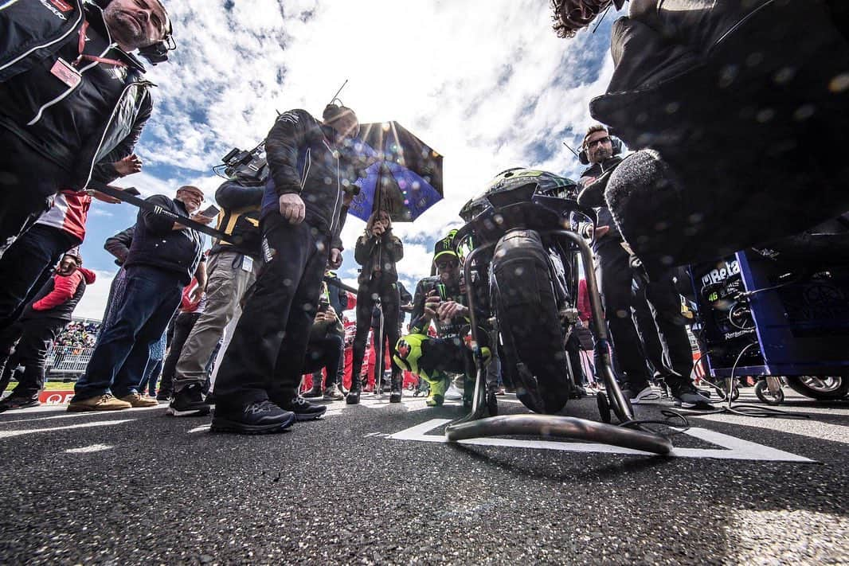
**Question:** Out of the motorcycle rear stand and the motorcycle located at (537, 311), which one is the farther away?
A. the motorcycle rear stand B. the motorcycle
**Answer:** B.

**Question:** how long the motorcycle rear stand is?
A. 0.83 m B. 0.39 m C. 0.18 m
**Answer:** A.

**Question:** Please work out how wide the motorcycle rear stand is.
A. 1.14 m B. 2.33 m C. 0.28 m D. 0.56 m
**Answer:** D.

